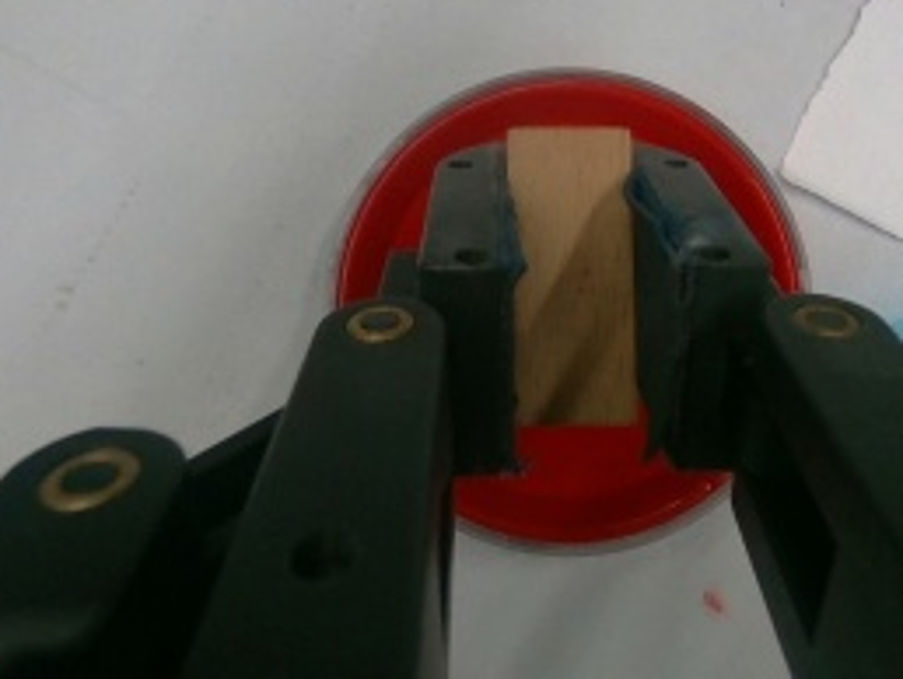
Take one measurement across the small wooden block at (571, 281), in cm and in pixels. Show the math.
Physical size ≈ 3.8 cm
Edges: (569, 130), (574, 420)
Size in pixels = sqrt((574 - 569)^2 + (420 - 130)^2) = 290 px
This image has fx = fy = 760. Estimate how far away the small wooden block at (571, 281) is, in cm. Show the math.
Distance from the camera = focal length * physical size / size in pixels = 760 * 3.8 / 290 = 10.0 cm
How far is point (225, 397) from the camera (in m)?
0.139
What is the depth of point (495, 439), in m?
0.085
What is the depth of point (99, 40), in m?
0.146
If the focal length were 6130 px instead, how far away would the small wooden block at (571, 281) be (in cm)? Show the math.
Distance from the camera = focal length * physical size / size in pixels = 6130 * 3.8 / 290 = 80.3 cm
